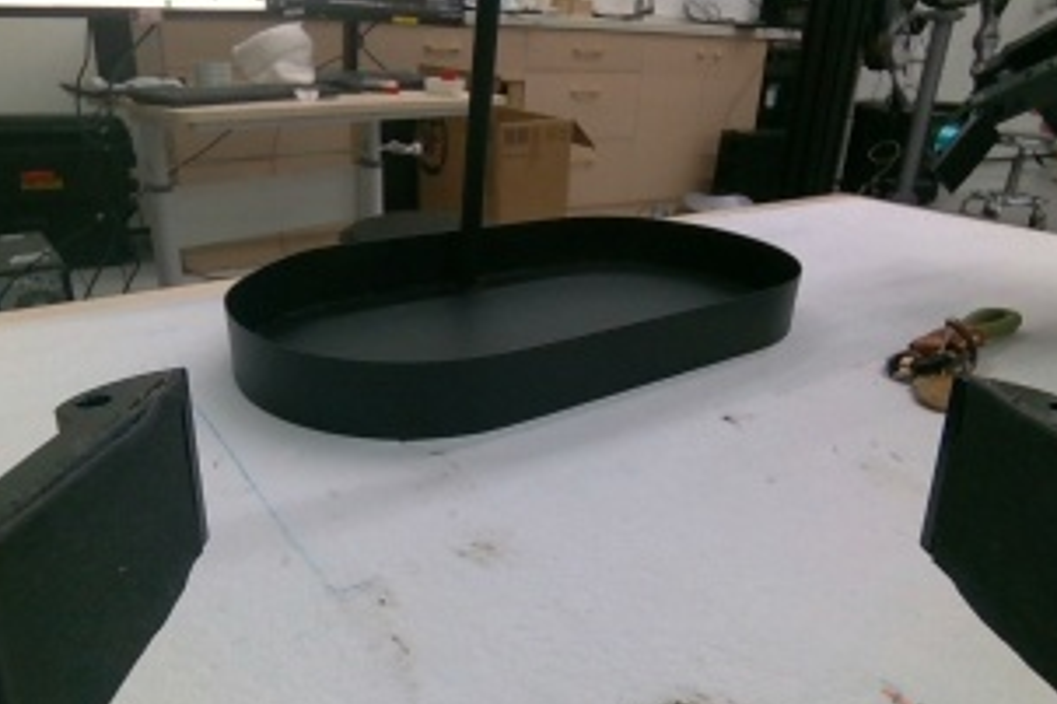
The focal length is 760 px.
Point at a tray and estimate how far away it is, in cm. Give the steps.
Location: (453, 334)
Edges: (232, 361), (795, 291)
Size in the image = sqrt((795 - 232)**2 + (361 - 291)**2) = 567 px
Actual size ~ 25.7 cm
Distance from the camera = focal length * actual size / size in the image = 760 * 25.7 / 567 = 34.4 cm
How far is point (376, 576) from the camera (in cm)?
20.7
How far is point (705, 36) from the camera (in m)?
2.957
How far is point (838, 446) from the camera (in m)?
0.285
